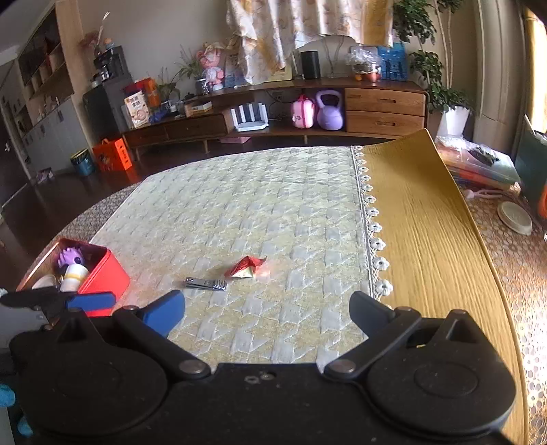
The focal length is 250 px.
distance between the purple kettlebell near x=329, y=111 and the spot at pixel x=99, y=147: 218 centimeters
farther one between the pink toy case near x=302, y=113 and the white router near x=252, y=126: the white router
the doll near x=213, y=73 z distance from camera: 166 centimeters
depth reading for the purple kettlebell near x=329, y=111: 142 centimeters
line length the pink toy case near x=302, y=113 to the white router near x=252, y=126: 41 centimeters
